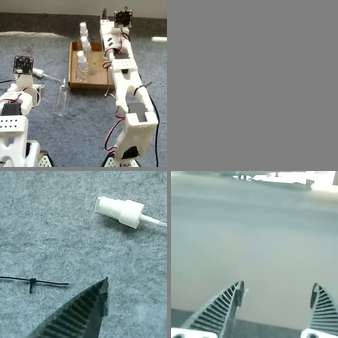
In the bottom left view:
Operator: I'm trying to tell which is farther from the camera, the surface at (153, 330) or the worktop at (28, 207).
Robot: The worktop at (28, 207) is further away.
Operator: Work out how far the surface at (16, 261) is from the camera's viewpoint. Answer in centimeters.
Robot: Maybe 23.4 cm.
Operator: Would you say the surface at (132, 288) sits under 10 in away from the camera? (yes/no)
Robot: Yes.
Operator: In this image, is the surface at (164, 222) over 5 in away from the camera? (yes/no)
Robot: Yes.
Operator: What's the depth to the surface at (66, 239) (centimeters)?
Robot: Looks like 22.6 cm.
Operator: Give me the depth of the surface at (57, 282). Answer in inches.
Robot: Around 8.5 in.
